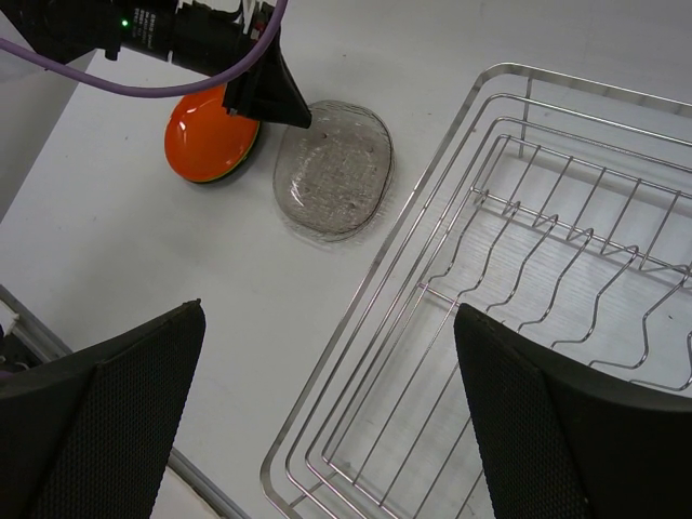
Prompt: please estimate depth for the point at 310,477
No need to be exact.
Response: It's 43 cm away.

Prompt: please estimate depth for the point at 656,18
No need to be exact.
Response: It's 41 cm away.

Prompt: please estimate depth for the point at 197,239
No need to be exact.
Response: It's 57 cm away.

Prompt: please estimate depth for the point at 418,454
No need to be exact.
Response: It's 40 cm away.

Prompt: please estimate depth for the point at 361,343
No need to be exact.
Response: It's 45 cm away.

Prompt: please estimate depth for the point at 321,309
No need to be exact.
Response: It's 47 cm away.

